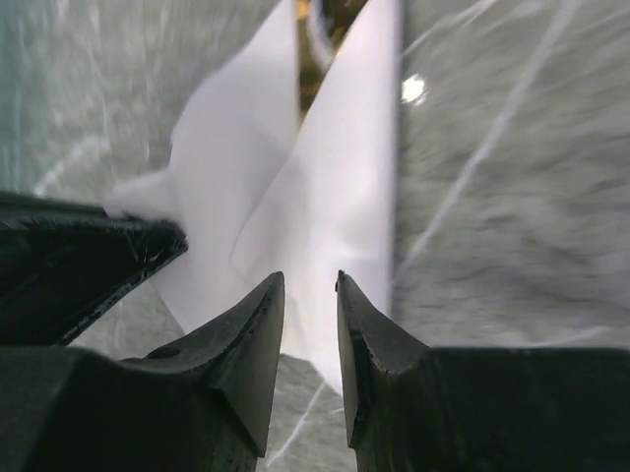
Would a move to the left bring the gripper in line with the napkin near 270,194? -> yep
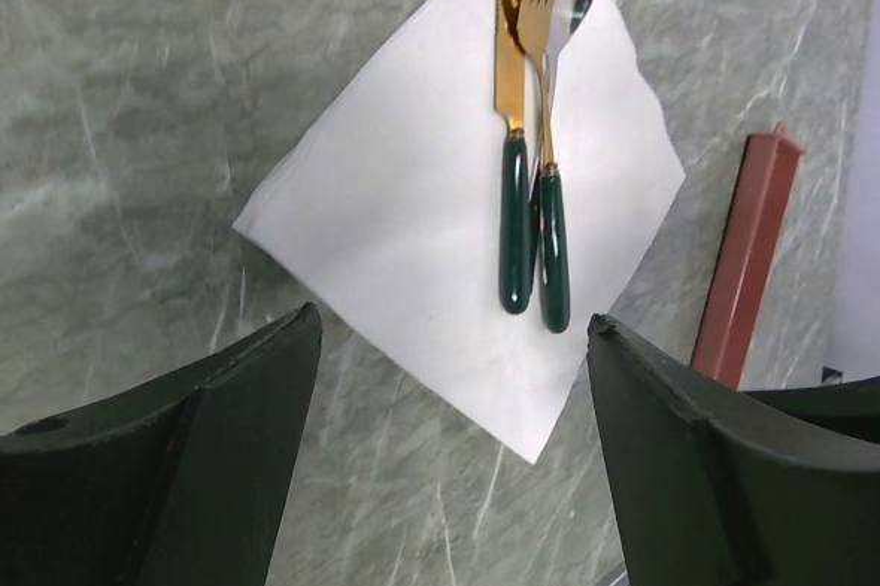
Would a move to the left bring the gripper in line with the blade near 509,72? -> nope
